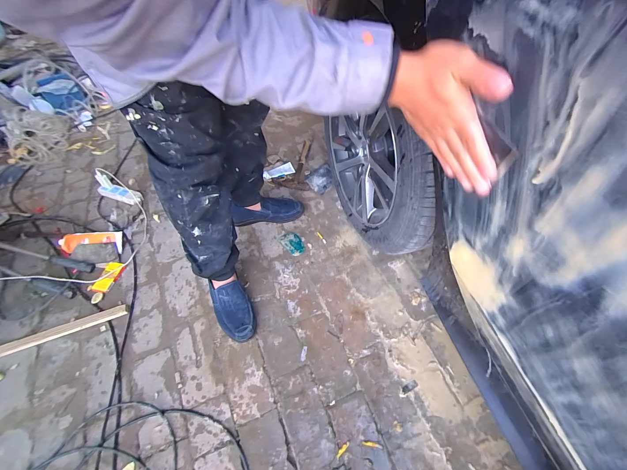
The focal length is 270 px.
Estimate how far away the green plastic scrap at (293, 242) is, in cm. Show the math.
Endpoints: (284, 233), (301, 254)
Actual size ≈ 9.8 cm
Apparent size = √((301 - 284)² + (254 - 233)²) = 27 px
Distance = focal length · actual size / apparent size = 270 · 9.8 / 27 = 98.0 cm
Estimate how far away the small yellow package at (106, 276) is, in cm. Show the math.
Endpoints: (118, 262), (96, 292)
Actual size ≈ 12.6 cm
Apparent size = √((118 - 96)² + (292 - 262)²) = 37 px
Distance = focal length · actual size / apparent size = 270 · 12.6 / 37 = 91.9 cm
